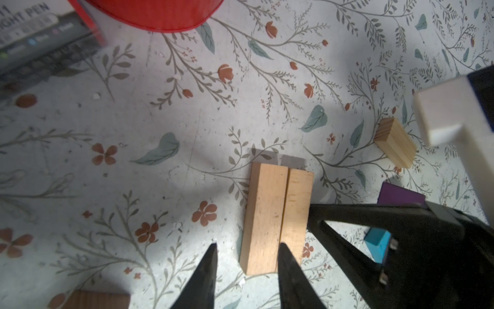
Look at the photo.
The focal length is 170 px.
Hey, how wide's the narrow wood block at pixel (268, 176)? around 2.8cm
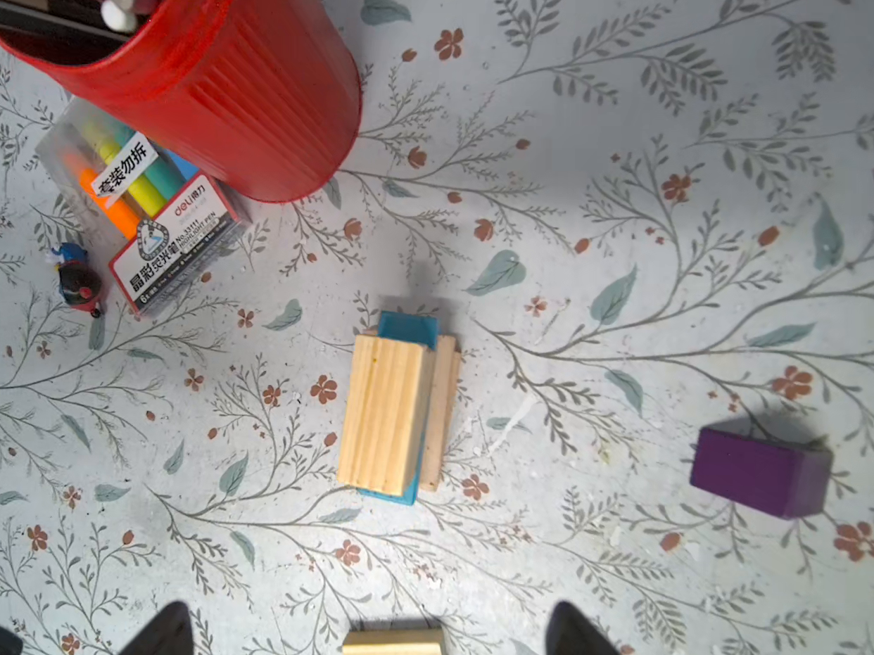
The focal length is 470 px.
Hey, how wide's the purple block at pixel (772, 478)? around 3.0cm
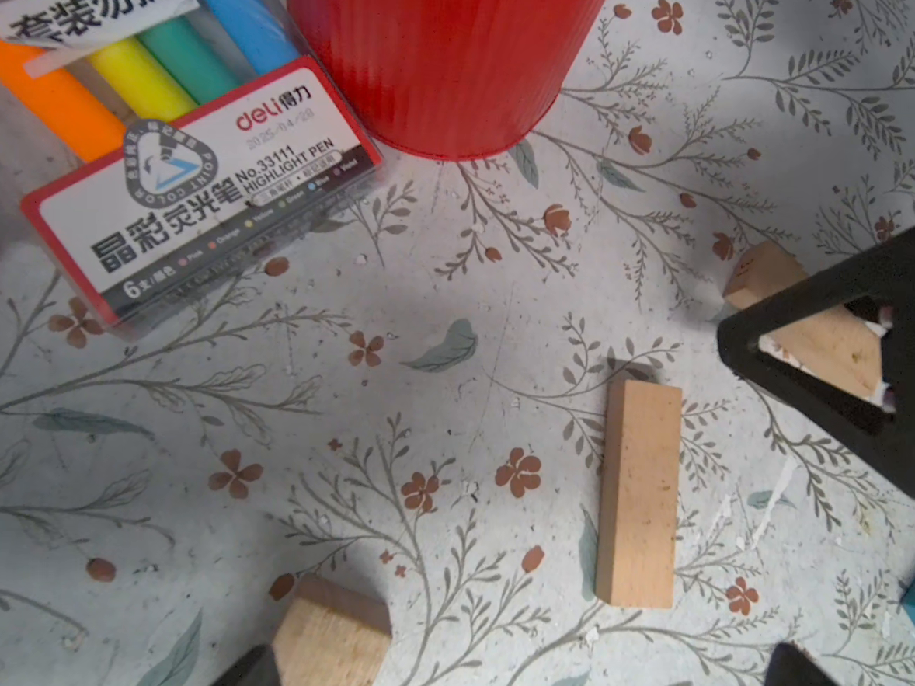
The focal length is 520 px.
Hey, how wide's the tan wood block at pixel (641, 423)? around 2.8cm
